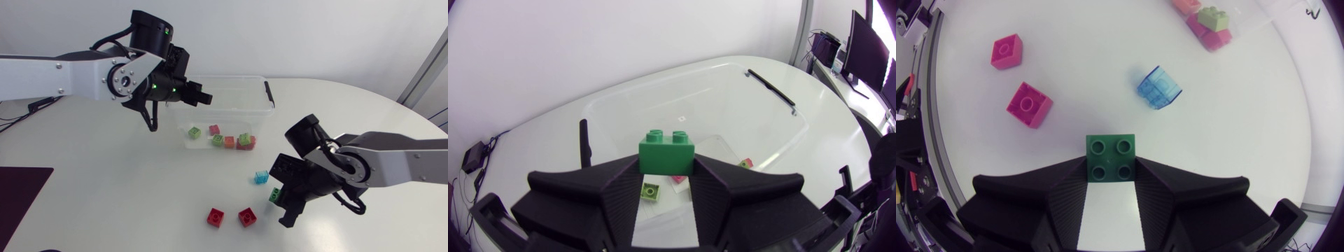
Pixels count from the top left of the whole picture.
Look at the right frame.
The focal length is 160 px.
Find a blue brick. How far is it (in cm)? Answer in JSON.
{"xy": [1160, 88], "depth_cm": 13.0}
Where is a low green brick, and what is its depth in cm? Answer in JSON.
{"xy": [1111, 157], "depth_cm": 9.9}
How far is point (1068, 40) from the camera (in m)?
0.161
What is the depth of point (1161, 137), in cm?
15.6
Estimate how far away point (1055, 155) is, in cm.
14.2
